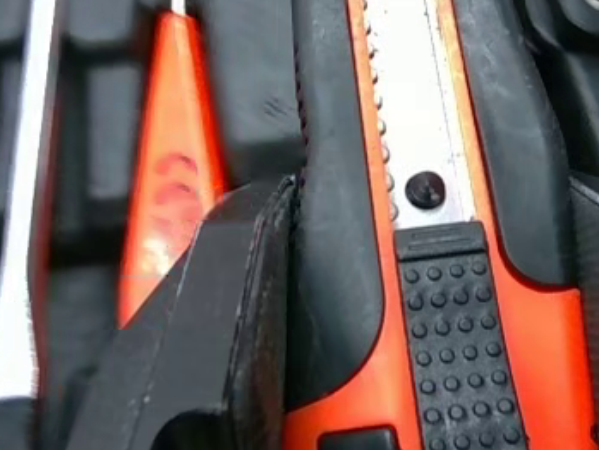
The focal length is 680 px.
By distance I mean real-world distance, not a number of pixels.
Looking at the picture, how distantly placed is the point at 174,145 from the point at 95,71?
0.064ft

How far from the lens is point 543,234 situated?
82 mm

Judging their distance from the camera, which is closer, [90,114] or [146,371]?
[146,371]

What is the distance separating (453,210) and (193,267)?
0.034 m

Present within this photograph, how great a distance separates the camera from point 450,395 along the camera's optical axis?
76mm

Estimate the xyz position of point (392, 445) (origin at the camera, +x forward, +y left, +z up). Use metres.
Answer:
(0.077, -0.011, -0.025)

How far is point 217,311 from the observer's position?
0.218 ft

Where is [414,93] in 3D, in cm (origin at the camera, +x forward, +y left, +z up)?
(9.2, -1.6, 1.8)

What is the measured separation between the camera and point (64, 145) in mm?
112

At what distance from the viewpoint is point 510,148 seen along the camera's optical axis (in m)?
0.086

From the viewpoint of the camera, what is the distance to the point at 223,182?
0.108 m

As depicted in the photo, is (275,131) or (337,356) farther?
(275,131)

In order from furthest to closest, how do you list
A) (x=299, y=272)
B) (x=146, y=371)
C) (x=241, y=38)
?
1. (x=241, y=38)
2. (x=299, y=272)
3. (x=146, y=371)

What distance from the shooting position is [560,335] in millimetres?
78

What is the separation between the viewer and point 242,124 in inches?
4.21

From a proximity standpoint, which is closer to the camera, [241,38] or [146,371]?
[146,371]

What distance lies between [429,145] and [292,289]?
27mm

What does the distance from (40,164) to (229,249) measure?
47 millimetres

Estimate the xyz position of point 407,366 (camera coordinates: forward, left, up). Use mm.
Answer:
(79, -13, -17)

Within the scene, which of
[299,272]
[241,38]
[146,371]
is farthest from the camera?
[241,38]

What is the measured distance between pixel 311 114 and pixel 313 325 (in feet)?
0.097

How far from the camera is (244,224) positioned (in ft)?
0.258
